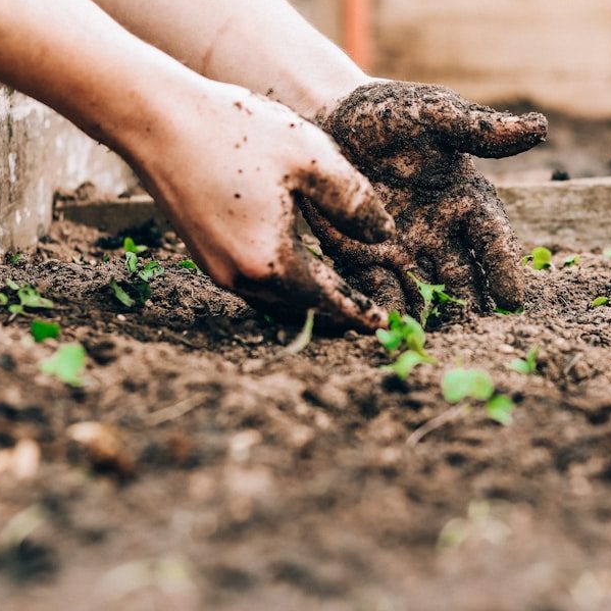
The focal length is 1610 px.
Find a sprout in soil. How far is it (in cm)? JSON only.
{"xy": [476, 391], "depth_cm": 59.5}
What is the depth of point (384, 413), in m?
0.602
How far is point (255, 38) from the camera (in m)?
0.773
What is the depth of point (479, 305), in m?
0.726
